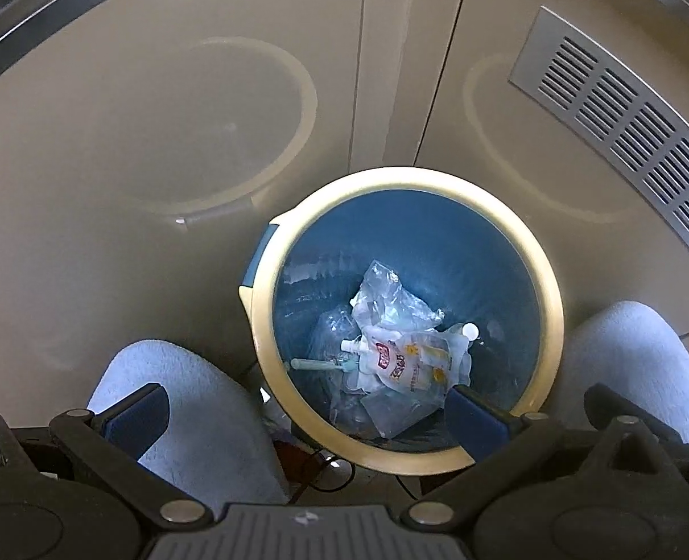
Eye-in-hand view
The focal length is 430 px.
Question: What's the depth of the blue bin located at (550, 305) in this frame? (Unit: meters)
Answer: approx. 0.373 m

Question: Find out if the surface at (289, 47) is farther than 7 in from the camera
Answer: yes

